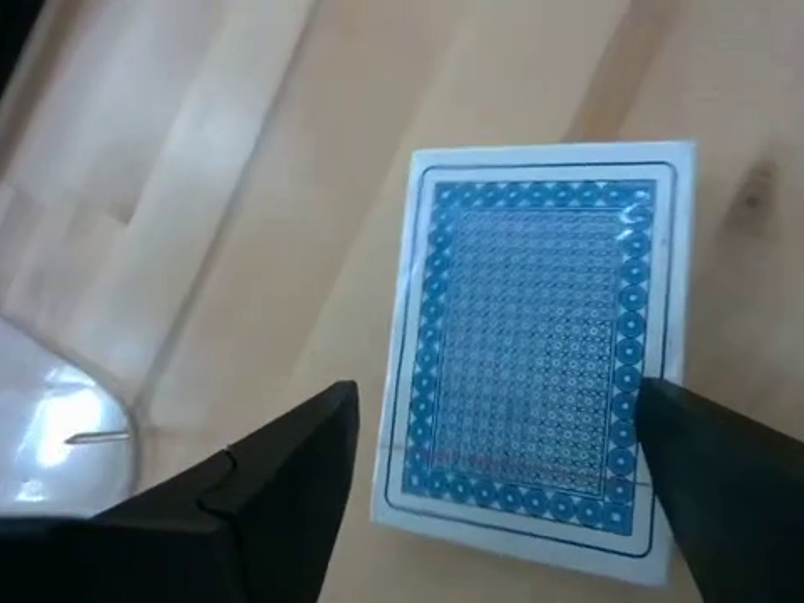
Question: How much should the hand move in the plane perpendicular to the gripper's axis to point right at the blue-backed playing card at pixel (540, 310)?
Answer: 0.3in right; 0.6in up

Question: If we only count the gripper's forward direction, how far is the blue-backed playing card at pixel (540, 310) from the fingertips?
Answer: roughly 0.4in

